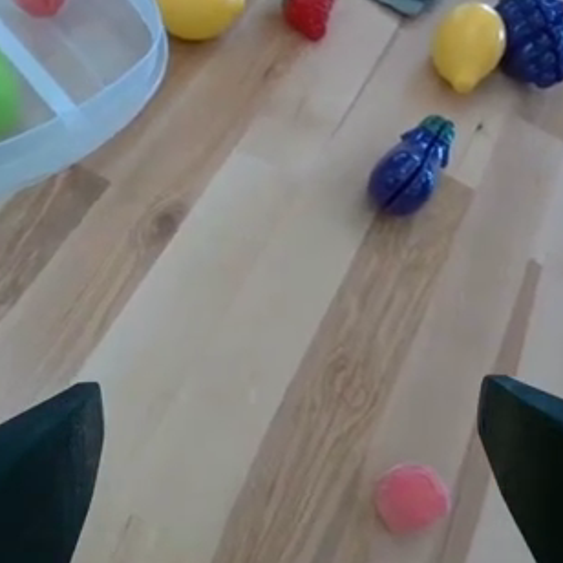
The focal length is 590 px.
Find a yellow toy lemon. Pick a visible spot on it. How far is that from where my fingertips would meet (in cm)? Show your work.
Where the fingertips would meet: pixel (289, 405), depth: about 11.0 cm
Yellow toy lemon: pixel (470, 31), depth: about 35.7 cm
Forward = object depth - fingertip depth = 35.7 - 11.0 = 24.7 cm
Right of the fingertips: about 13.3 cm
Down from the fingertips: about -18.3 cm
Straight-line distance = sqrt(forward^2 + right^2 + down^2) = sqrt(24.7^2 + 13.3^2 + (-18.3)^2) = 33.5 cm
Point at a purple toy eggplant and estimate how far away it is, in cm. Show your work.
Location: (404, 174)
Opposite edges: (394, 146), (435, 182)
Span in the image = sqrt((435 - 394)^2 + (182 - 146)^2) = 55 px
Physical span: about 3.0 cm
Distance from the camera = focal length * physical span / span in the image = 590 * 3.0 / 55 = 32.2 cm
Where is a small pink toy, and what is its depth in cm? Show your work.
Location: (414, 503)
Opposite edges: (379, 513), (441, 482)
Span in the image = sqrt((441 - 379)^2 + (513 - 482)^2) = 69 px
Physical span: about 3.1 cm
Distance from the camera = focal length * physical span / span in the image = 590 * 3.1 / 69 = 26.5 cm
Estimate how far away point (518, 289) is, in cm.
33.1
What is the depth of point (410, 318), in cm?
31.1
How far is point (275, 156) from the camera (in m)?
0.338
